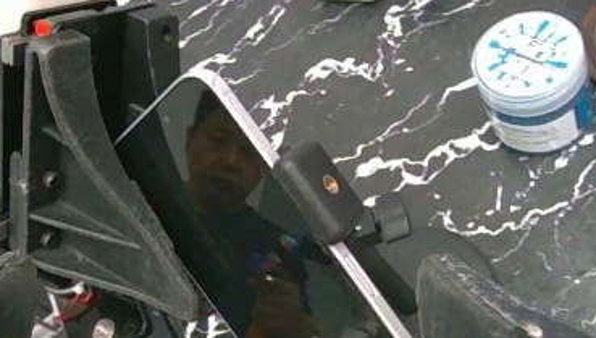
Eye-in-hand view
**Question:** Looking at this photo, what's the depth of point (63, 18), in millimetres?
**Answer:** 267

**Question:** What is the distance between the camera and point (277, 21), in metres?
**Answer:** 0.63

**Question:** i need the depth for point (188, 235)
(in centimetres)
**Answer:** 28

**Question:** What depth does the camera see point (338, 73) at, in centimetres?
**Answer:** 57

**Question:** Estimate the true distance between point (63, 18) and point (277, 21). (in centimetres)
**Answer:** 38

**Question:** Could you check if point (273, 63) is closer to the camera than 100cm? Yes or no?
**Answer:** yes

